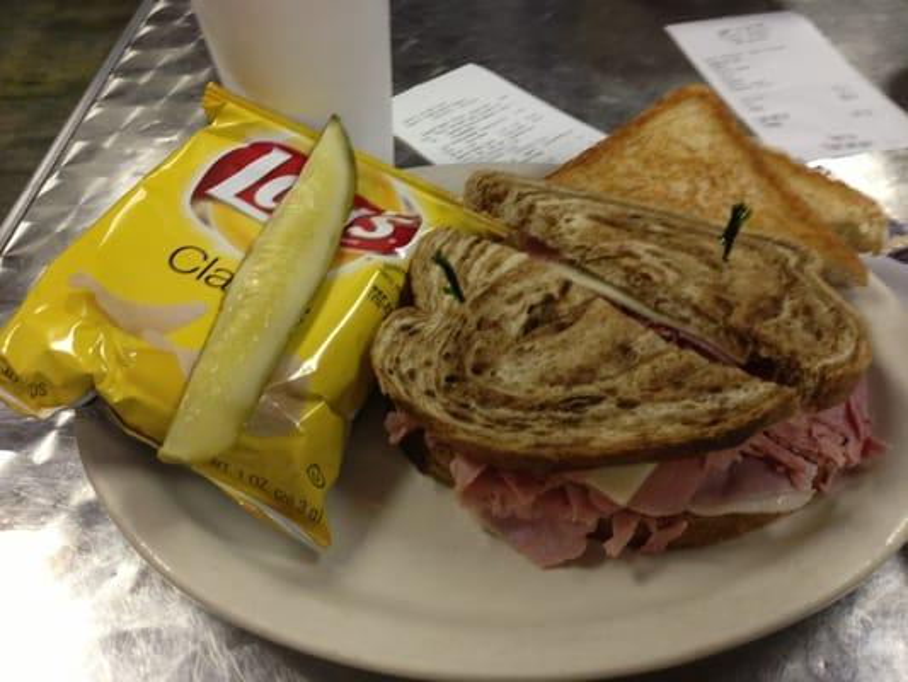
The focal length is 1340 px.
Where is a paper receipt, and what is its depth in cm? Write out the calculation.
Location: (486, 121)
Opposite edges: (394, 108), (602, 137)
Span in pixels = √((602 − 394)² + (137 − 108)²) = 210 px
True span ≈ 9.6 cm
Distance from the camera = focal length × true span / span in pixels = 1340 × 9.6 / 210 = 61.3 cm
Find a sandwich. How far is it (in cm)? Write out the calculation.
Location: (620, 375)
Opposite edges: (375, 345), (866, 410)
Span in pixels = √((866 − 375)² + (410 − 345)²) = 495 px
True span ≈ 13.9 cm
Distance from the camera = focal length × true span / span in pixels = 1340 × 13.9 / 495 = 37.6 cm
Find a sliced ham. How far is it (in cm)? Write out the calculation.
Location: (666, 488)
Opposite edges: (479, 515), (881, 447)
Span in pixels = √((881 − 479)² + (515 − 447)²) = 408 px
True span ≈ 11.2 cm
Distance from the camera = focal length × true span / span in pixels = 1340 × 11.2 / 408 = 36.8 cm
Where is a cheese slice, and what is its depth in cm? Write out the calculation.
Location: (615, 479)
Opposite edges: (574, 481), (651, 473)
Span in pixels = √((651 − 574)² + (481 − 473)²) = 77 px
True span ≈ 2.1 cm
Distance from the camera = focal length × true span / span in pixels = 1340 × 2.1 / 77 = 36.5 cm
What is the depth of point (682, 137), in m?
0.527
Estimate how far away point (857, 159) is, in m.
0.581
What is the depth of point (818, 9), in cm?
72.2
